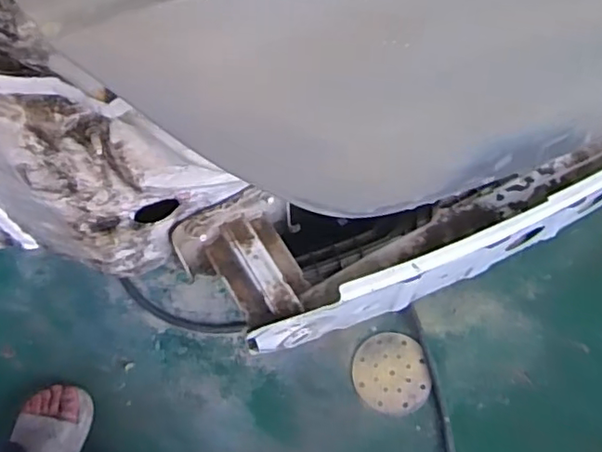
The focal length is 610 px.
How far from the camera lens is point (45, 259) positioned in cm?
116.8

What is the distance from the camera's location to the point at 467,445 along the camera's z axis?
3.457ft

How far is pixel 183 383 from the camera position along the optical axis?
108.5cm

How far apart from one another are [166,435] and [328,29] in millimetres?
954

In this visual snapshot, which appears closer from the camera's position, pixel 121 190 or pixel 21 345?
pixel 121 190

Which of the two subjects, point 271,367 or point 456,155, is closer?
point 456,155

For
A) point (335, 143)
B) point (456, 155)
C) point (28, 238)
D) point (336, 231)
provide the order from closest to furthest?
point (335, 143)
point (456, 155)
point (28, 238)
point (336, 231)

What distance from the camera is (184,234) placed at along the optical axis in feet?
2.100

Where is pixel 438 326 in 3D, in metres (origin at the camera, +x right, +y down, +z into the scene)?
(0.251, 0.185, 1.120)

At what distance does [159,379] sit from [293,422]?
9.85 inches

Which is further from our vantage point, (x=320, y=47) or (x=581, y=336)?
(x=581, y=336)

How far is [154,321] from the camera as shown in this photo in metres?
1.135

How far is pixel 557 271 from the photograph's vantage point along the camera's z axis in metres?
1.171

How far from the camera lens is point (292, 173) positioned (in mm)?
272

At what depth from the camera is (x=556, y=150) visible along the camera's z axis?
12.90 inches

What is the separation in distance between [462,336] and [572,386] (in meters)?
0.203

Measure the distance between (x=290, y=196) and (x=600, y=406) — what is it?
97.0cm

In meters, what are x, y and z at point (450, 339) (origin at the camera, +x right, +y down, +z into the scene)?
(0.271, 0.205, 1.111)

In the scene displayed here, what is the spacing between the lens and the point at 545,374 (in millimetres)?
1086

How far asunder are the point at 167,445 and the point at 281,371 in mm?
230

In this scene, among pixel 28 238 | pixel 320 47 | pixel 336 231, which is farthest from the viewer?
pixel 336 231

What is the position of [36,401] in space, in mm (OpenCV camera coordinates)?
(-450, 298, 1039)

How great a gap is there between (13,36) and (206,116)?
17.3 centimetres
